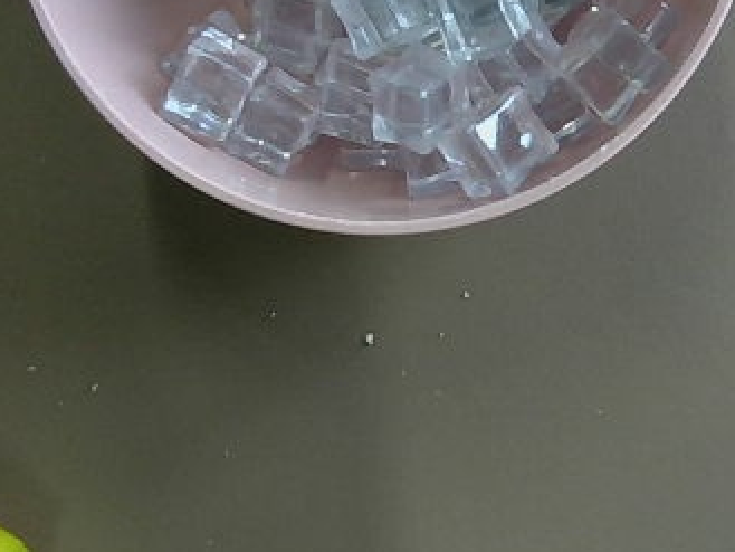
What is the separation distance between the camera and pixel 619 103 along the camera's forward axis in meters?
0.280

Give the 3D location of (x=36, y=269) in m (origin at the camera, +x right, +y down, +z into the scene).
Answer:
(-0.117, -0.003, 0.386)

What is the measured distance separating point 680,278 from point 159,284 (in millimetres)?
184

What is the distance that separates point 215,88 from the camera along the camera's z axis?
1.003ft

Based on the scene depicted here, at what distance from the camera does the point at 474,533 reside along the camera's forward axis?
1.189 ft

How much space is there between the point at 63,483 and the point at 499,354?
0.528 ft

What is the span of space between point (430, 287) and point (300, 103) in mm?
87

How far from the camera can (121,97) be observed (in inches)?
11.40

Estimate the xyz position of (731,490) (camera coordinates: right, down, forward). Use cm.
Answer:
(12.6, 7.5, 34.9)

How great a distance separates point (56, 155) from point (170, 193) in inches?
1.71

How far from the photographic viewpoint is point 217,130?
12.07 inches

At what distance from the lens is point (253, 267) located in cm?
37.4

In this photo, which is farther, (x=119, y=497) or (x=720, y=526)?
(x=119, y=497)

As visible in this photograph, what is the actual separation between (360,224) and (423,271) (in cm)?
9.7

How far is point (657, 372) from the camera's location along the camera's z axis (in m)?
0.352

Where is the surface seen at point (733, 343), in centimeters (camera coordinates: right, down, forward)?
(12.7, 2.4, 34.8)

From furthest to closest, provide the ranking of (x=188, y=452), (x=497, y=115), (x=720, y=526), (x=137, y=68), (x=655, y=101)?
1. (x=188, y=452)
2. (x=720, y=526)
3. (x=137, y=68)
4. (x=497, y=115)
5. (x=655, y=101)

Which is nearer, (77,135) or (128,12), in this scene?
(128,12)

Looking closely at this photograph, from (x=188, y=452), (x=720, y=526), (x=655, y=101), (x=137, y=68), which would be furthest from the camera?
(x=188, y=452)

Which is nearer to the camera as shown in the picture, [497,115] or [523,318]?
[497,115]

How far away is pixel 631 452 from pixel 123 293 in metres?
0.188

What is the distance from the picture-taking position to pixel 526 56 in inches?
11.14

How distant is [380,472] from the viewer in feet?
1.205
